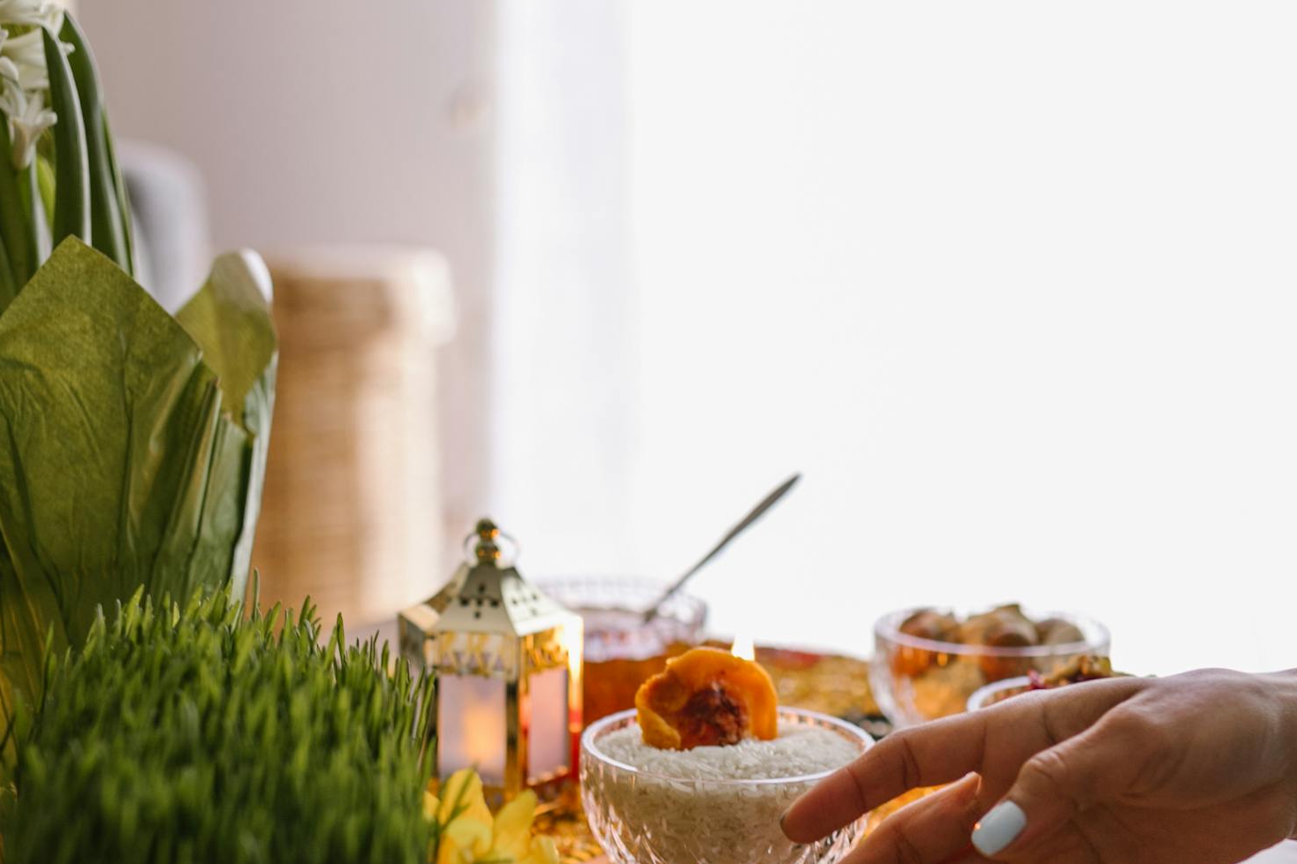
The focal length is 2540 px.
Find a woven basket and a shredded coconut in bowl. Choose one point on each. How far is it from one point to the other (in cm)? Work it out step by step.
Woven basket: at (354, 428), depth ≈ 252.2 cm
Shredded coconut in bowl: at (714, 806), depth ≈ 89.0 cm
Gap in the image plane ≈ 43.5 cm
Depth gap = 252.2 − 89.0 = 163.2 cm
Distance = √(gap in the image plane² + depth gap²) = √(43.5² + 163.2²) = 168.9 cm
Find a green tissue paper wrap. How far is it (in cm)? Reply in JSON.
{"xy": [45, 471], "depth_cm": 95.5}
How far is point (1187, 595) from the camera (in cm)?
225.1
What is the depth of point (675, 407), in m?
2.566
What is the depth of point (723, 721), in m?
0.932
